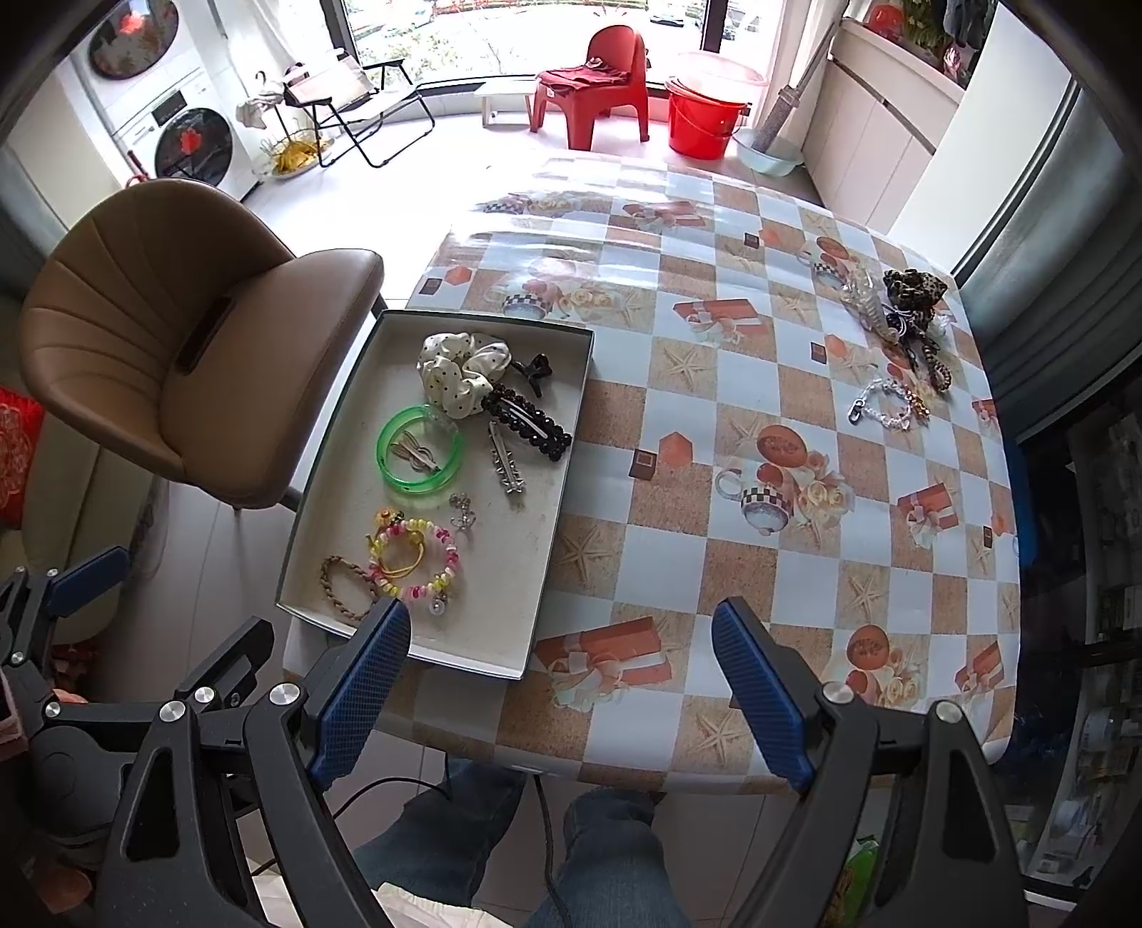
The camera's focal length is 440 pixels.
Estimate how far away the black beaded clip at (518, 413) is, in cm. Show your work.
True size ≈ 7.9 cm
Endpoints: (490, 392), (565, 449)
Apparent size = √((565 − 490)² + (449 − 392)²) = 94 px
Distance from the camera = focal length × true size ÷ apparent size = 440 × 7.9 ÷ 94 = 37.0 cm
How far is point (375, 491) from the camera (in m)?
0.353
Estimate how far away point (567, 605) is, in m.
0.327
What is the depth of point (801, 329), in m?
0.411
